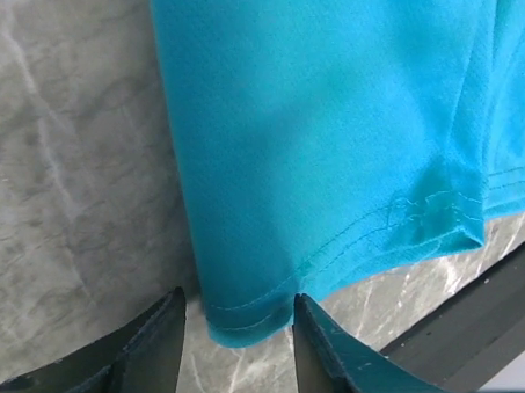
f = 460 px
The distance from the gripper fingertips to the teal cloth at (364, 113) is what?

From the end effector fingertips to the teal cloth it is 7.4 cm.

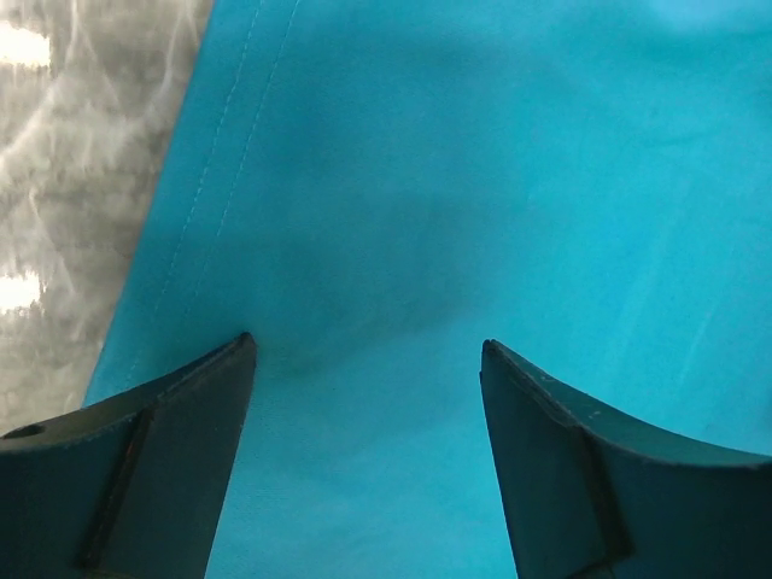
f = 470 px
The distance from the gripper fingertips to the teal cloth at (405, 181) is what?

From the end effector fingertips to the teal cloth it is 5.5 cm.

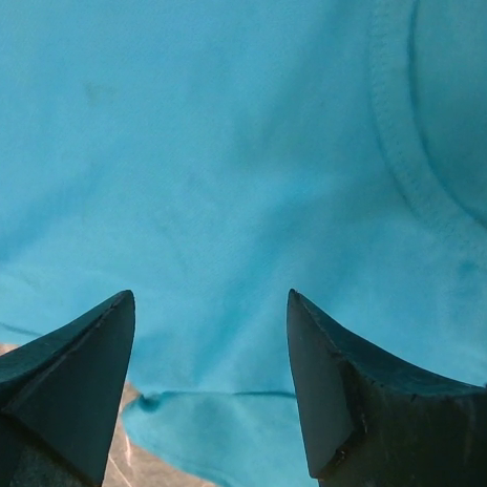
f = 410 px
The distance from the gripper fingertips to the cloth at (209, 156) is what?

From the end effector fingertips to the cloth it is 7.7 cm.

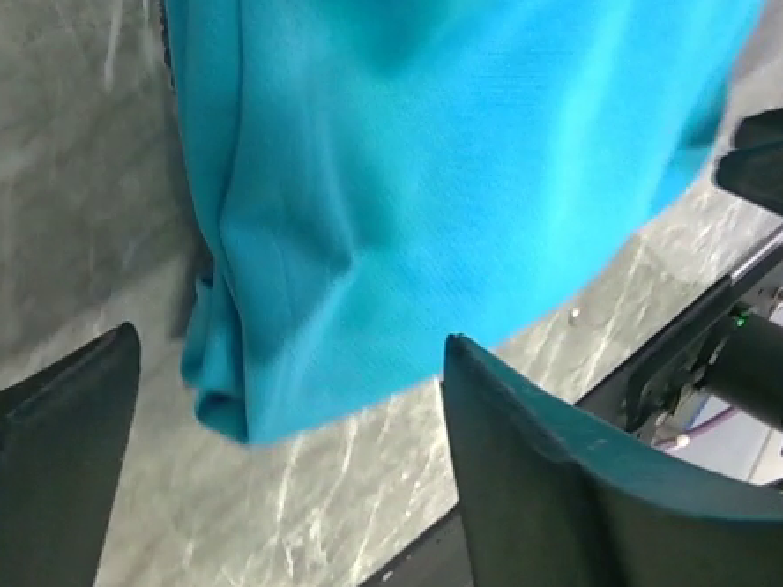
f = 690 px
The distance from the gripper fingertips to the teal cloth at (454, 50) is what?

From the end effector fingertips to the teal cloth it is 7.6 cm.

